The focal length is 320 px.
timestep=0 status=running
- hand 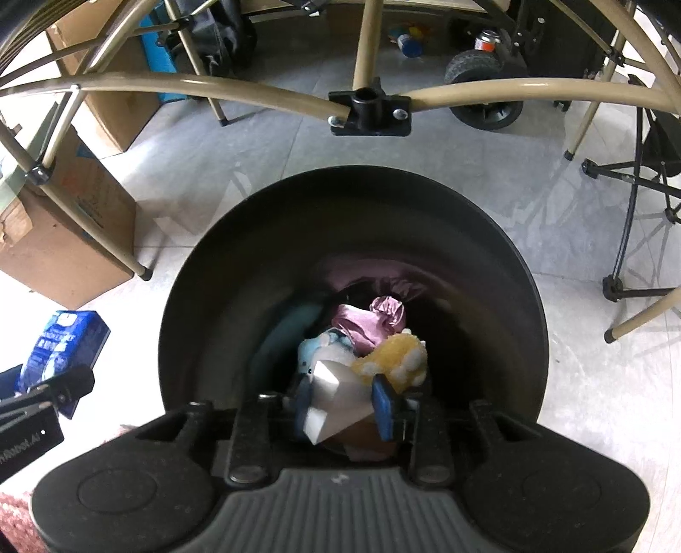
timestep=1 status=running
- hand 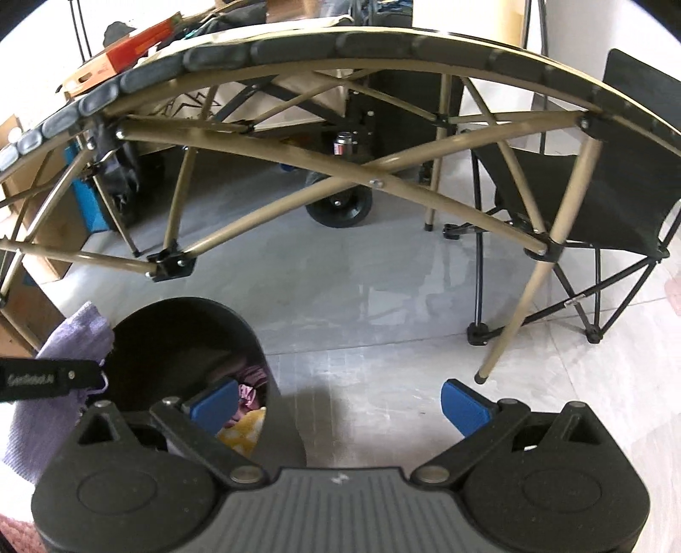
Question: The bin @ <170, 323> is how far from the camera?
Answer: 12.5 in.

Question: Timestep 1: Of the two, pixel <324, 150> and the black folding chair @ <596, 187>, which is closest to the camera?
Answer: The black folding chair @ <596, 187>.

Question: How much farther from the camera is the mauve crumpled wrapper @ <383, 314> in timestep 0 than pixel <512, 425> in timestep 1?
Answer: 11.0 in.

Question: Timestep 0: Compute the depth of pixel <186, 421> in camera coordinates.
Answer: 3.0 in.

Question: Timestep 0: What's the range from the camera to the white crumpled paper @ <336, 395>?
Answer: 5.3 in.

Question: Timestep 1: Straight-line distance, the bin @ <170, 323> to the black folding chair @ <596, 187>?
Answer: 29.2 in.

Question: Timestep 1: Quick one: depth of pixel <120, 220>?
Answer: 26.5 in.

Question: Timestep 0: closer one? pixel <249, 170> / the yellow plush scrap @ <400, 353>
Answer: The yellow plush scrap @ <400, 353>.

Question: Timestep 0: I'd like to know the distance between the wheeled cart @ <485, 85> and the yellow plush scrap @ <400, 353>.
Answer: 9.5 in.

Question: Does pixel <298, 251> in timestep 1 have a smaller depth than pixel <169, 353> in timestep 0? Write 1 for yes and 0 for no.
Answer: 0

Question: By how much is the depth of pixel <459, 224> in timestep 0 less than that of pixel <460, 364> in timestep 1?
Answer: 13.9 in.

